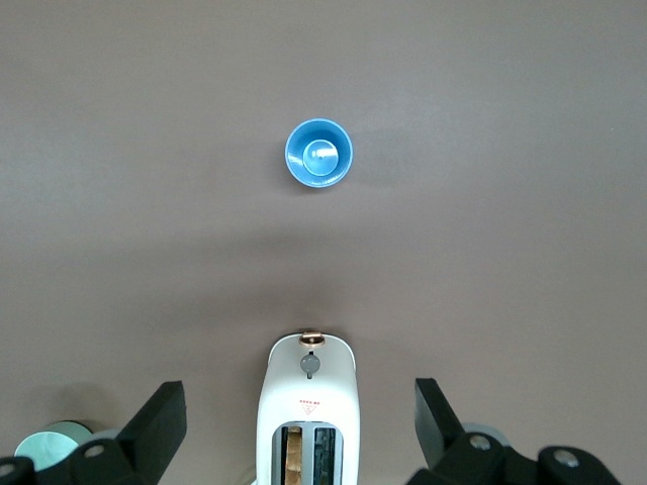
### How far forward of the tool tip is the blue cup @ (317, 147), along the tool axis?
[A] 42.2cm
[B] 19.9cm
A

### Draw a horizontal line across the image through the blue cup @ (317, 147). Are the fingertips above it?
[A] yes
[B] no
B

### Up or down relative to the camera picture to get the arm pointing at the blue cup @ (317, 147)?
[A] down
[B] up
B

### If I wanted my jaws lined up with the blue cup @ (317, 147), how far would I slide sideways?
Right by 0.3cm

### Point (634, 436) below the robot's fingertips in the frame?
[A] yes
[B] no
A

